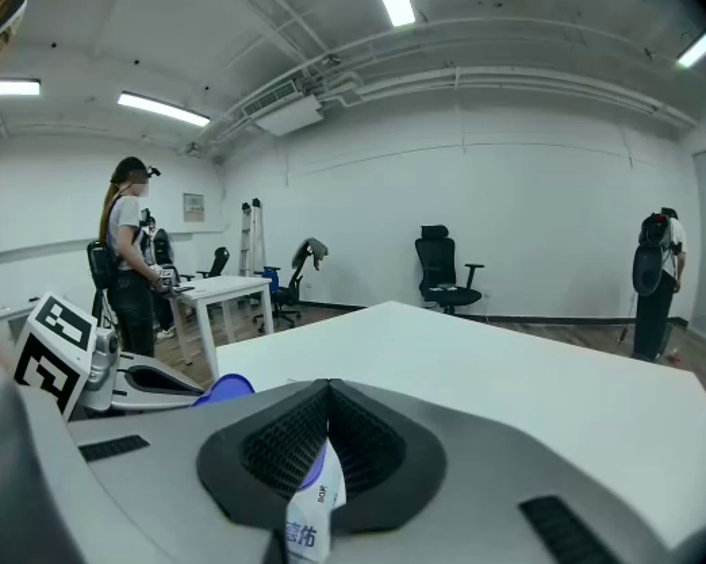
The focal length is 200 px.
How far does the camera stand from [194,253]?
3.112m

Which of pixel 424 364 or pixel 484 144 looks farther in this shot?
pixel 484 144

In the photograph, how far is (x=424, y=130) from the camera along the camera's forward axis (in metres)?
2.161

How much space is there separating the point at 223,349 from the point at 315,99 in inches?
111.22

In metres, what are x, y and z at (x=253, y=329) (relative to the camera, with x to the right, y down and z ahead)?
(-1.239, 0.605, 2.346)

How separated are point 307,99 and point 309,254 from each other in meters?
1.937

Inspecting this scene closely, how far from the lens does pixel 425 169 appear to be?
227.1 cm

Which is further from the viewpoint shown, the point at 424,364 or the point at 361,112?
the point at 361,112

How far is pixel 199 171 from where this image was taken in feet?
9.613

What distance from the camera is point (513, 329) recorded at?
209.1 cm

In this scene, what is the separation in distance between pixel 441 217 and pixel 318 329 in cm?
231.4

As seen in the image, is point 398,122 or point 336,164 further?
point 336,164

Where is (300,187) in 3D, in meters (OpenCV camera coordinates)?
(-0.785, -1.471, 2.908)

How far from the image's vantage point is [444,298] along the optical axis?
1.986 m

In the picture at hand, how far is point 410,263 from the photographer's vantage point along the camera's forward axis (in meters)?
2.567

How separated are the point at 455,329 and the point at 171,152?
14.952 ft

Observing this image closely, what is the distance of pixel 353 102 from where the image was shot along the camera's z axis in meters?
2.069
